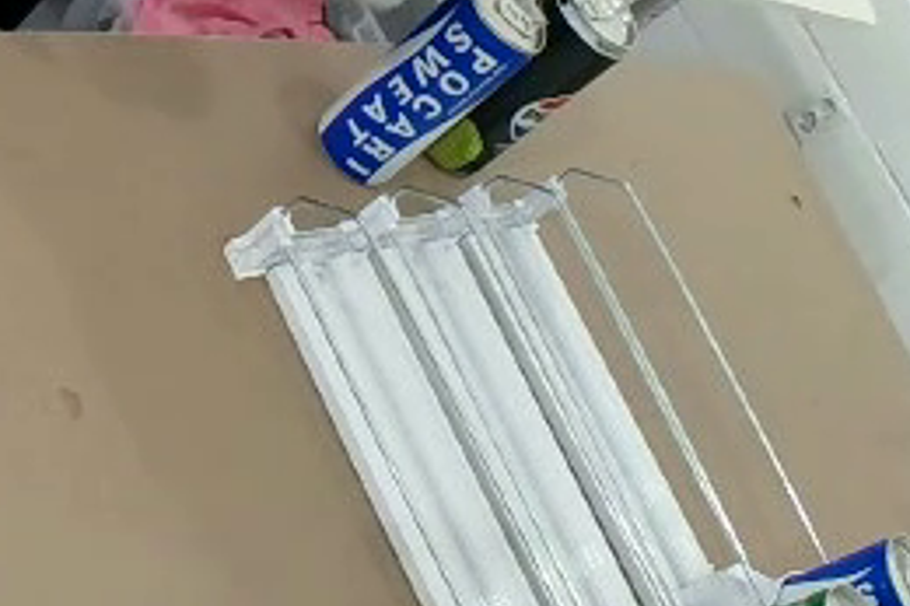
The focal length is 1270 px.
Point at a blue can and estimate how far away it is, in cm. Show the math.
Pixel: (477, 40)
Edge pixels: (400, 48), (465, 117)
Apparent span = √((465 − 400)² + (117 − 48)²) = 95 px
Real span ≈ 4.8 cm
Depth = focal length × real span / apparent span = 1270 × 4.8 / 95 = 64.2 cm
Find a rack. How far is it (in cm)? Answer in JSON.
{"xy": [554, 555], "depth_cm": 64.6}
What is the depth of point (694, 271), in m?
0.896
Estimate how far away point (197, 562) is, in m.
0.509
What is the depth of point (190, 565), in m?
0.505
